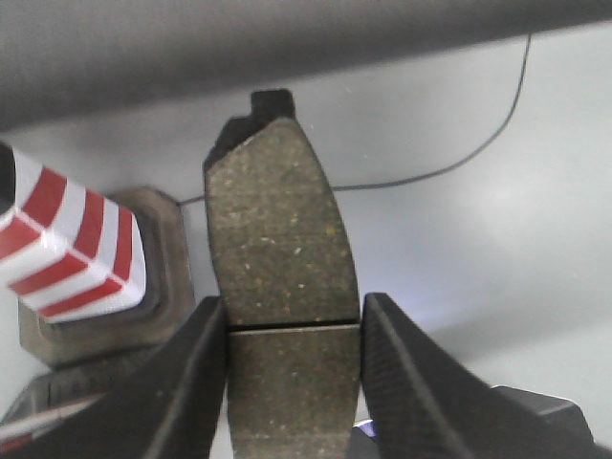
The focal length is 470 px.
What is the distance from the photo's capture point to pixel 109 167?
103.5 centimetres

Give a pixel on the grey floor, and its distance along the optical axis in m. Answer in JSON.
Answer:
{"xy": [478, 191], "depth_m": 0.964}

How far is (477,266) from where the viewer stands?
1.056 meters

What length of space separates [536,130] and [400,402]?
3.459 feet

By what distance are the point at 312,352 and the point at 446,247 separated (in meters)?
0.993

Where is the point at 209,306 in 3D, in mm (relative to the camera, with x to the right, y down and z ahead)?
(-20, 23, 109)

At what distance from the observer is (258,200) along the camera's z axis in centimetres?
11.0

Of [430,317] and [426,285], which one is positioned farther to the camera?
[430,317]

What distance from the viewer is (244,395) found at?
0.380 ft

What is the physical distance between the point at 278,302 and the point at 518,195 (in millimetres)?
1053

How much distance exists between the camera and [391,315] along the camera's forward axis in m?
0.103

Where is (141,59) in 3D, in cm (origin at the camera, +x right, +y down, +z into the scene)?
(-12.5, -12.1, 38.1)

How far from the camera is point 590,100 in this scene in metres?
1.149

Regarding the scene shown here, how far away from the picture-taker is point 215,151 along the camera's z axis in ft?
0.384

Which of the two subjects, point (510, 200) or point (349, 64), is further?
point (510, 200)

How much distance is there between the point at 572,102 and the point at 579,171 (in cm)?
16.5

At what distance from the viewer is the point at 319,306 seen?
11.4 centimetres

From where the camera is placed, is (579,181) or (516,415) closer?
(516,415)
